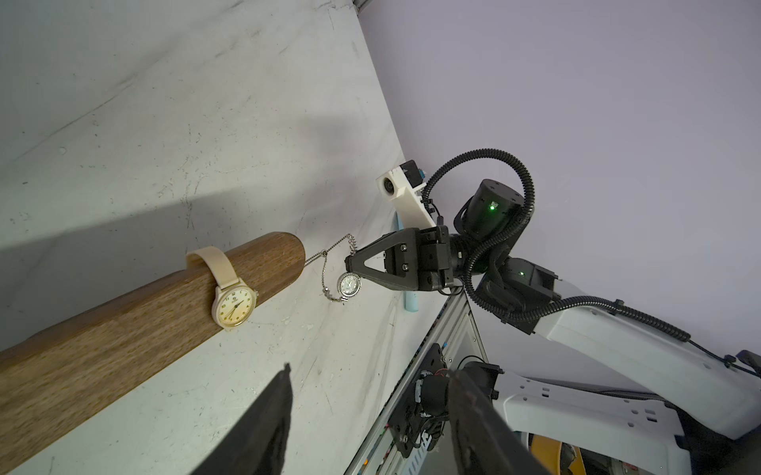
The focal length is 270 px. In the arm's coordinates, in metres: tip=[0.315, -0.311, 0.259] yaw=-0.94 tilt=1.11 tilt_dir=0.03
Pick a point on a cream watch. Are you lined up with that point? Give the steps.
Cream watch: at (234, 304)
Going straight down, the gripper lands at: (177, 359)
Gap right in the image ≈ 0.005 m
Gap up in the image ≈ 0.039 m
Image right, in the arm's axes = (cos(yaw), sin(yaw)) = (cos(-0.94), sin(-0.94)) = (0.590, -0.808)
Image up, in the arm's axes = (-sin(yaw), cos(yaw)) = (0.808, 0.590)
Move = gap right × image right + gap up × image up = 0.005 × (0.590, -0.808) + 0.039 × (0.808, 0.590) = (0.034, 0.019) m
Goal = tip + move = (0.315, -0.311) + (0.034, 0.019) = (0.349, -0.292) m
Distance to move = √(0.034² + 0.019²) = 0.039 m
Lined up (within 0.02 m)? 0.039 ≥ 0.02, so no
